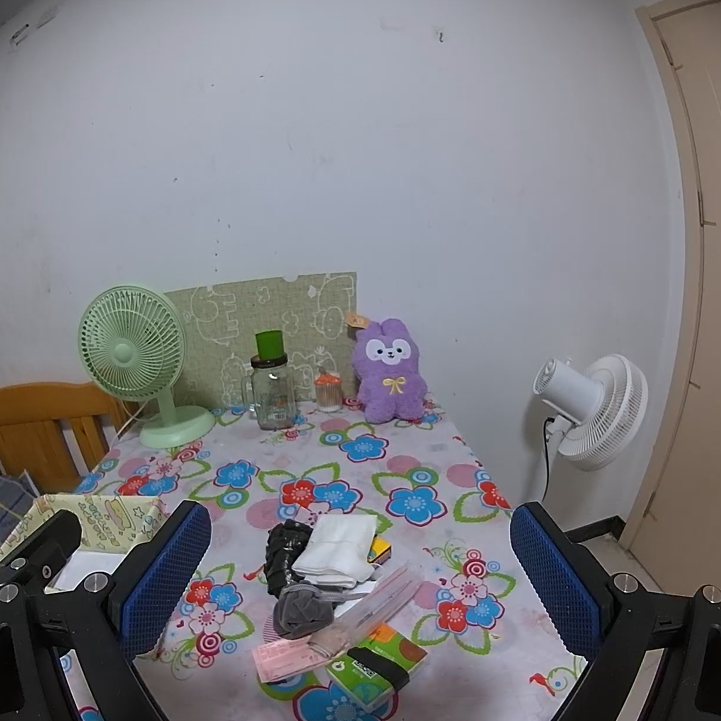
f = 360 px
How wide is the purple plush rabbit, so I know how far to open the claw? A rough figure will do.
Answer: Roughly 12 cm.
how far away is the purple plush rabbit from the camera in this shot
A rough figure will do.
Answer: Roughly 69 cm.
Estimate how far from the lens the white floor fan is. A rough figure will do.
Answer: Roughly 69 cm.
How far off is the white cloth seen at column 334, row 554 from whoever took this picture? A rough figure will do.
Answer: Roughly 33 cm.
